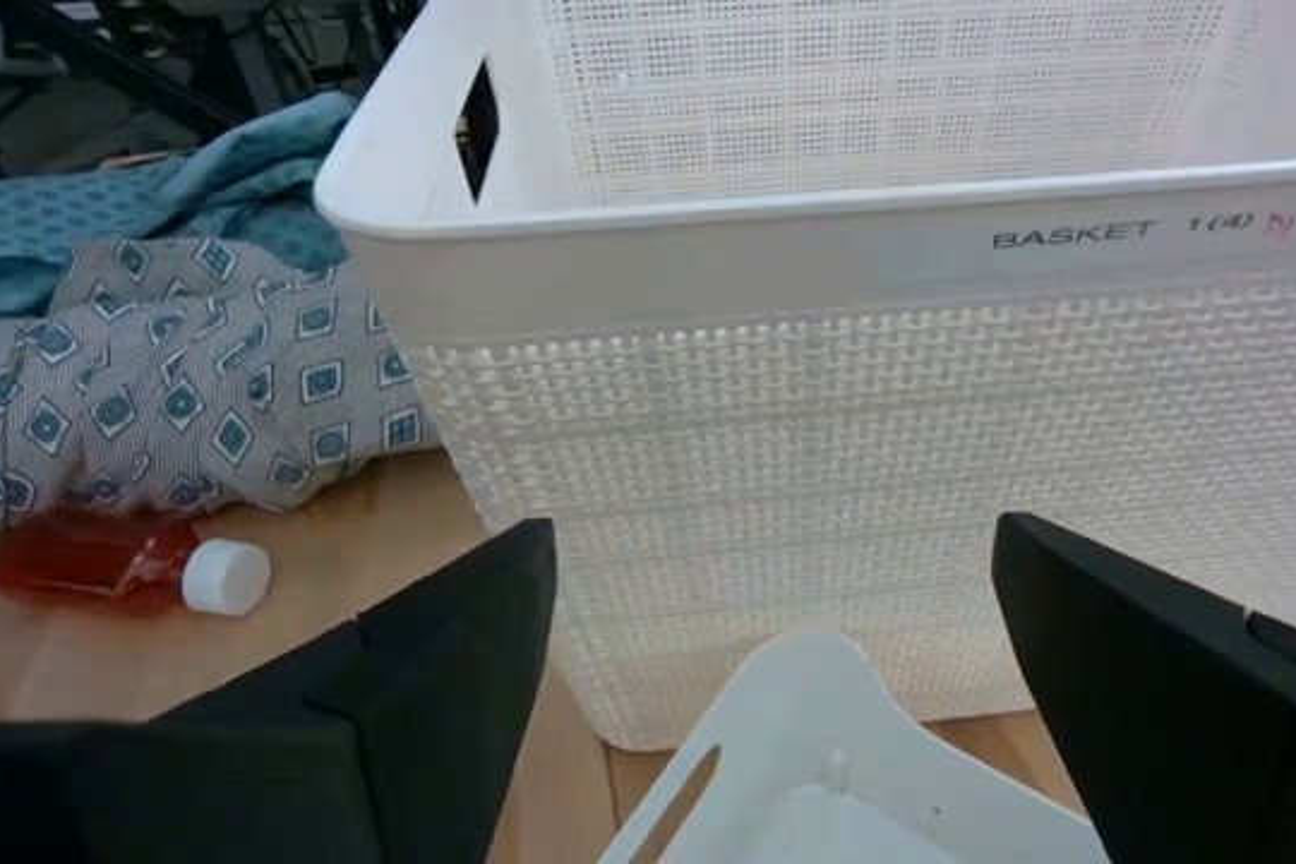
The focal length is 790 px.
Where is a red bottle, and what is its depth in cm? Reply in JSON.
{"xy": [130, 565], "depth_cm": 32.2}
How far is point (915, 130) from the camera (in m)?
0.338
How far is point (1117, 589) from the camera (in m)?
0.082
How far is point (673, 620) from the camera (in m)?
0.210
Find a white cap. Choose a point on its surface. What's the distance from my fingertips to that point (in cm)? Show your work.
Where the fingertips would meet: pixel (798, 567), depth ≈ 10.9 cm
White cap: pixel (226, 577), depth ≈ 31.6 cm
Forward = object depth − fingertip depth = 31.6 − 10.9 = 20.7 cm
Right of the fingertips ≈ -21.2 cm
Down from the fingertips ≈ 4.0 cm
Straight-line distance = √(forward² + right² + down²) = √(20.7² + (-21.2)² + 4.0²) = 29.9 cm
